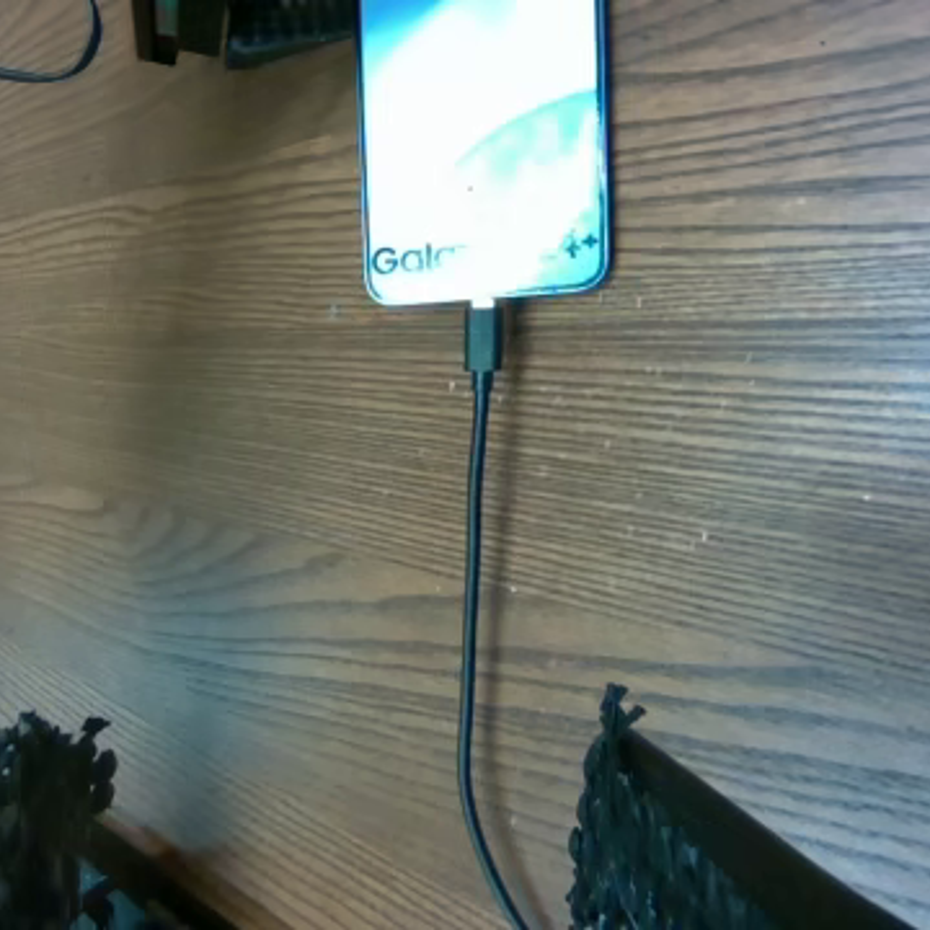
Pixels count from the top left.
Along the gripper's pointing direction, would the phone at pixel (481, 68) lie beyond a 10 cm advance? Return JSON.
Answer: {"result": true}
Move the end effector until it points at the phone — how far in each direction, sideways and vertical (centimetres)? Return JSON. Positive means left and down.
Answer: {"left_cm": -4.3, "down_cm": -7.5}
